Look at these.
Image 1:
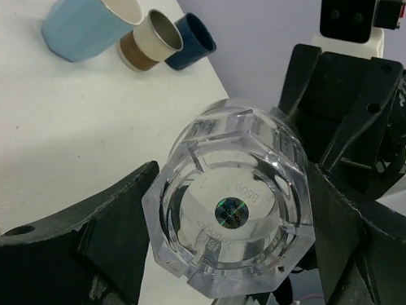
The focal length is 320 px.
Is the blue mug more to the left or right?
left
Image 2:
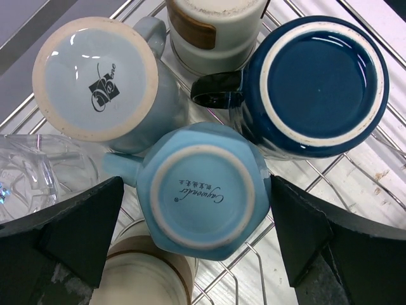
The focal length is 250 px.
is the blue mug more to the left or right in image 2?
right
